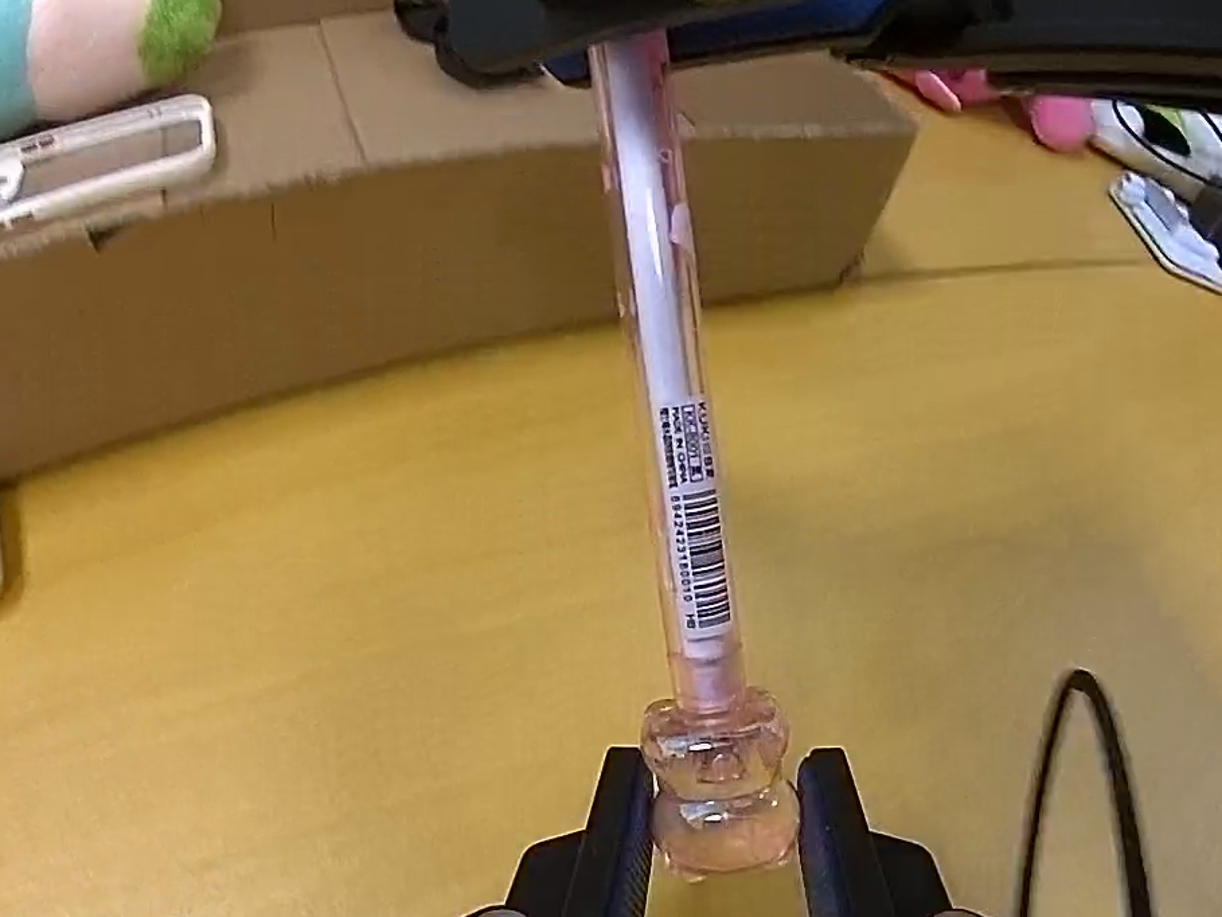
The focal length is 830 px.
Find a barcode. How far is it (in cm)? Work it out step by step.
Location: (697, 518)
Opposite edges: (694, 492), (710, 630)
Apparent span = sqrt((710 - 694)^2 + (630 - 492)^2) = 139 px
Actual span ≈ 1.9 cm
Depth = focal length * actual span / apparent span = 830 * 1.9 / 139 = 11.3 cm
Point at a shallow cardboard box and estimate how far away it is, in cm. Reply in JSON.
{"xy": [375, 214], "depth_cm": 18.5}
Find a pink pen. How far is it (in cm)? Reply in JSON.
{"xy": [718, 736], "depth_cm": 11.1}
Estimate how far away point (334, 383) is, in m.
0.23
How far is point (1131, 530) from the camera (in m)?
0.29
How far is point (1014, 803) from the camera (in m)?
0.21
